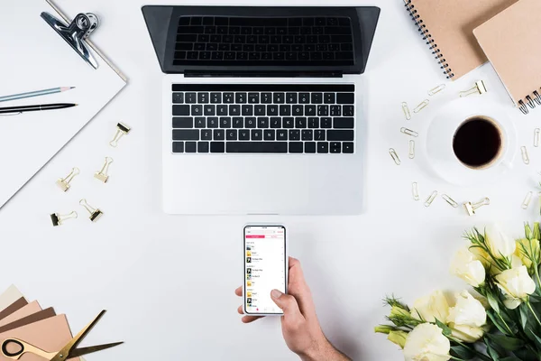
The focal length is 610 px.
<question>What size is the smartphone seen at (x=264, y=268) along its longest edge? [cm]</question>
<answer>13.4</answer>
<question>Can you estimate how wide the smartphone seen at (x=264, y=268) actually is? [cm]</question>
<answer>6.6</answer>
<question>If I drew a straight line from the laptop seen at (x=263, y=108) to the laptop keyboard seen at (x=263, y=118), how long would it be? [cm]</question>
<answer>1.5</answer>
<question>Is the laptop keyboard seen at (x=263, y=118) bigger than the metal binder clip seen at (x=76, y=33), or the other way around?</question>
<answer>laptop keyboard</answer>
